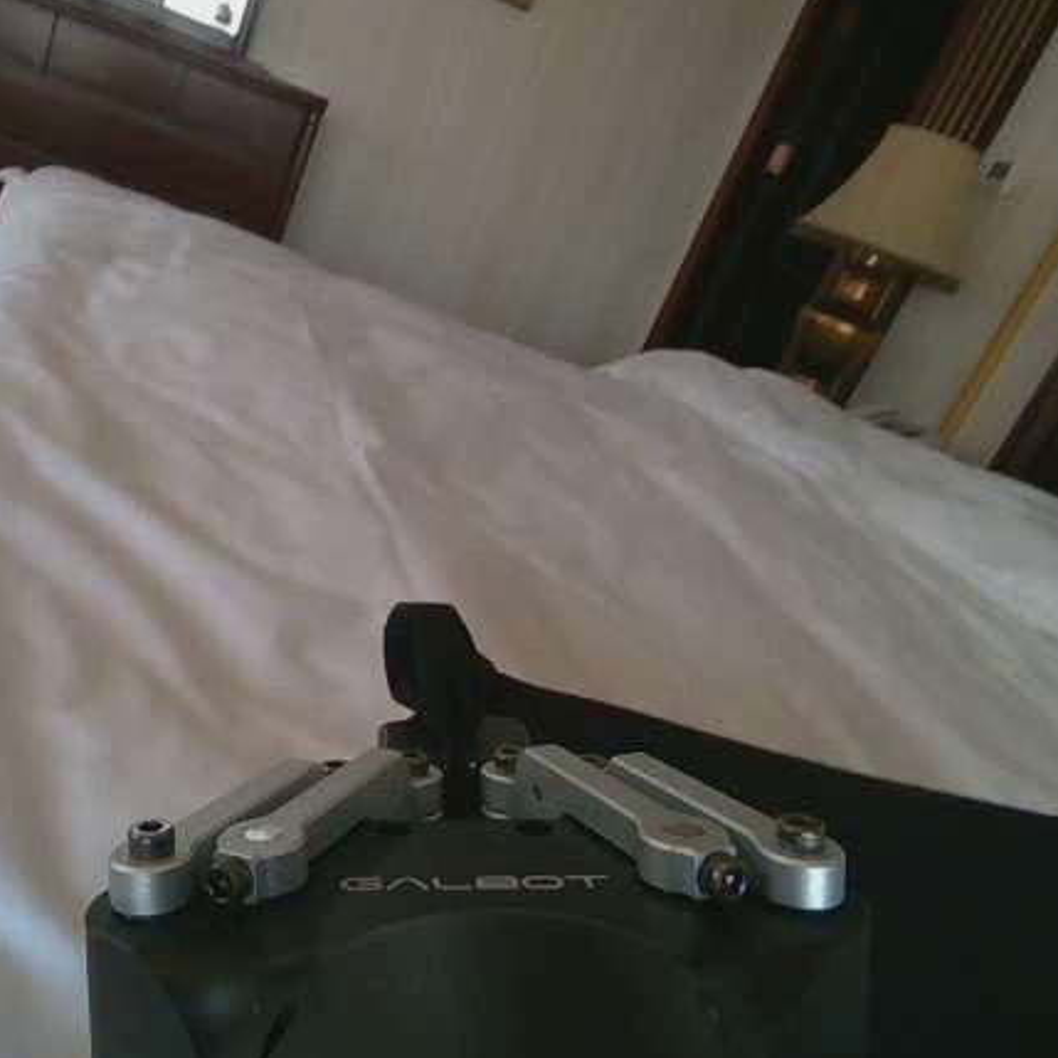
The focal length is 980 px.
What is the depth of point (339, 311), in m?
1.18
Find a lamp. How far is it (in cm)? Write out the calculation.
Position in the image: (906, 205)
Edges: (877, 253), (922, 130)
Apparent span = sqrt((922 - 877)^2 + (253 - 130)^2) = 131 px
True span: about 31.2 cm
Distance from the camera = focal length * true span / apparent span = 980 * 31.2 / 131 = 233.4 cm
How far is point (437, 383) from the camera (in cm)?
102.4
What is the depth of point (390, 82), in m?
3.27
